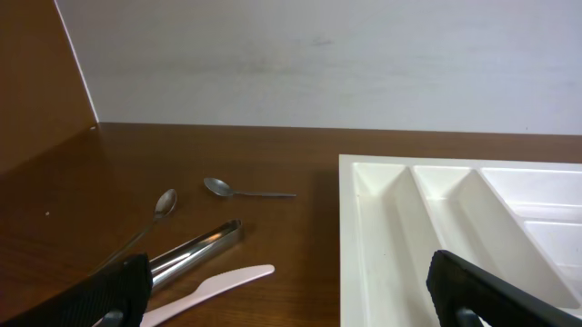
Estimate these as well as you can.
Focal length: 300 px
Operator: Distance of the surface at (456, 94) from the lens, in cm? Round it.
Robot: 55cm
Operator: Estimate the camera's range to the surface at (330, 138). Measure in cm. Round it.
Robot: 58cm
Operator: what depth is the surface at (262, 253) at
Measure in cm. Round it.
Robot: 33cm
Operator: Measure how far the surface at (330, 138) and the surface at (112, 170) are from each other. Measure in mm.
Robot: 395mm
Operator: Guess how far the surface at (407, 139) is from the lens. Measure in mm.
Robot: 564mm
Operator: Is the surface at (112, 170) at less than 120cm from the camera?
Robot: Yes
